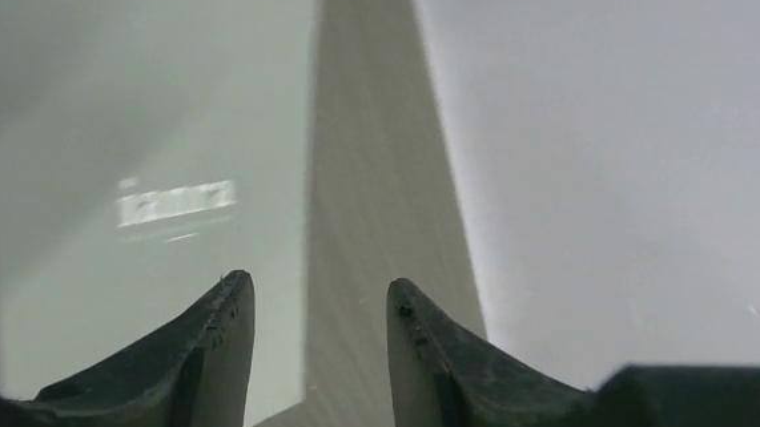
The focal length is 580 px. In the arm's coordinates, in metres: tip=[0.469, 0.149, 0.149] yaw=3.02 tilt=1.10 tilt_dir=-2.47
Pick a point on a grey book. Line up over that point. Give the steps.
Grey book: pixel (113, 39)
Spot straight below the gripper: (103, 237)
Offset right in the image ≈ 0.007 m
Offset up in the image ≈ 0.068 m
Image right, in the arm's axes = (cos(yaw), sin(yaw)) = (cos(3.02), sin(3.02)) = (-0.993, 0.121)
Image up, in the arm's axes = (-sin(yaw), cos(yaw)) = (-0.121, -0.993)
Move = offset right * image right + offset up * image up = 0.007 * (-0.993, 0.121) + 0.068 * (-0.121, -0.993) = (-0.015, -0.067) m
Target = tip + move = (0.469, 0.149) + (-0.015, -0.067) = (0.454, 0.082) m
Length of the move = sqrt((-0.015)^2 + (-0.067)^2) = 0.069 m
Lined up to begin with (within 0.02 m)? 0.069 >= 0.02, so no
